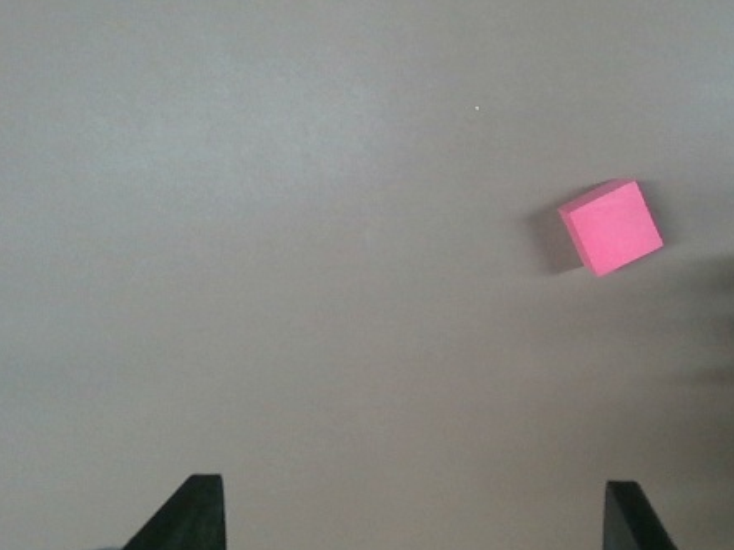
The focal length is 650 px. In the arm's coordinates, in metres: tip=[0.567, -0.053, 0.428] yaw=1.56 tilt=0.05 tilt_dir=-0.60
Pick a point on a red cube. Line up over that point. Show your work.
Red cube: pixel (613, 229)
Spot straight below the gripper: (458, 278)
Error right in the picture ≈ 0.127 m
Error up in the picture ≈ 0.047 m
Picture right, in the arm's axes = (cos(yaw), sin(yaw)) = (cos(1.56), sin(1.56)) = (0.011, 1.000)
Picture up, in the arm's axes = (-sin(yaw), cos(yaw)) = (-1.000, 0.011)
Move = error right × picture right + error up × picture up = 0.127 × (0.011, 1.000) + 0.047 × (-1.000, 0.011) = (-0.046, 0.128) m
Target = tip + move = (0.567, -0.053) + (-0.046, 0.128) = (0.521, 0.075) m
Length of the move = √((-0.046)² + 0.128²) = 0.136 m
Already lined up (within 0.02 m)? 0.136 ≥ 0.02, so no
